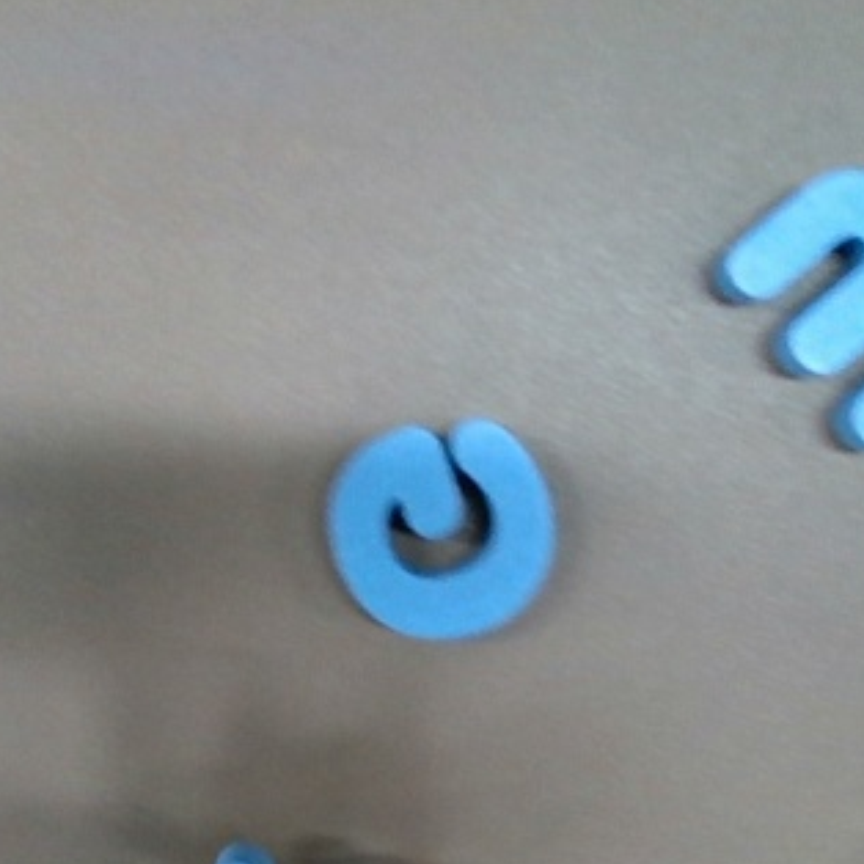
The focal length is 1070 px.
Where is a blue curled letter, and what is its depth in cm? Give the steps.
Pixel: (403, 474)
Edge pixels: (332, 544), (550, 520)
Size in the image = √((550 − 332)² + (544 − 520)²) = 219 px
Real size ≈ 3.1 cm
Distance from the camera = focal length × real size ÷ size in the image = 1070 × 3.1 ÷ 219 = 15.1 cm
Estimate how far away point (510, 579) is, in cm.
15.2
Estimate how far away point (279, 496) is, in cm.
15.9
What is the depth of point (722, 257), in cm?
14.9
